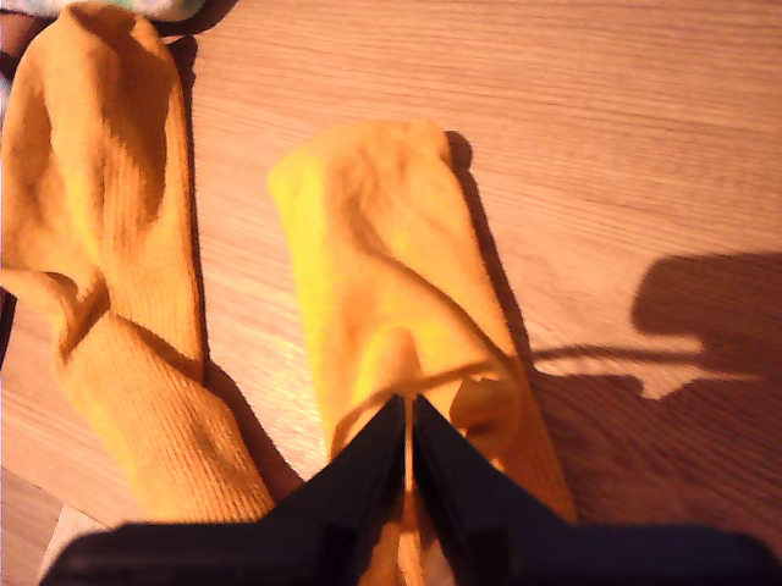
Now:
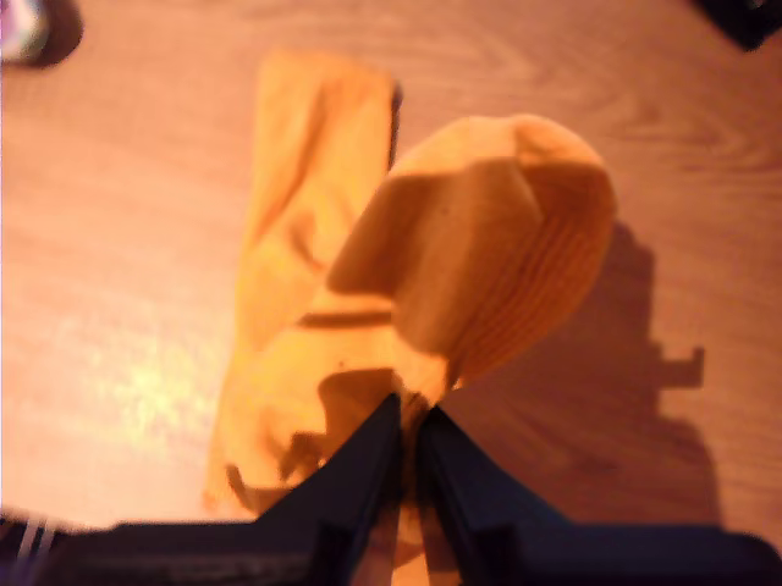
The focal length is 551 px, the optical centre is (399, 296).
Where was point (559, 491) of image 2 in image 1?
out of view
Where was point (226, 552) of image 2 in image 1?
on the gripper
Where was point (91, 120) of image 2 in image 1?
[243, 77]
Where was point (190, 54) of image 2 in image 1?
out of view
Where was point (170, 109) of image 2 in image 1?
[328, 54]
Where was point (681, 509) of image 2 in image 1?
out of view
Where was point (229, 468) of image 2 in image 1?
hidden
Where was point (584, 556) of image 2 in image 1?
on the gripper
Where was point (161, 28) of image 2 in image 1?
out of view
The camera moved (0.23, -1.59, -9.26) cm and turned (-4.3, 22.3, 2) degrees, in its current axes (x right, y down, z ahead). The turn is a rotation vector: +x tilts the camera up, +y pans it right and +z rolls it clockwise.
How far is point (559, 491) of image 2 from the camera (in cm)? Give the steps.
In image 1: out of view, so can't triangulate
Estimated depth ≈ 29.3 cm
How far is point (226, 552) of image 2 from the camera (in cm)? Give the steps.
In image 1: it moves with the camera, so can't triangulate
Estimated depth ≈ 5.4 cm
